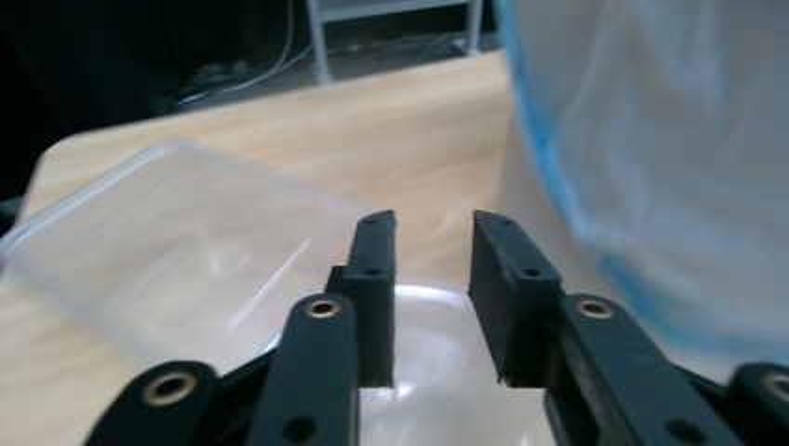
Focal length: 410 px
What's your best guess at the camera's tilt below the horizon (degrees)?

46

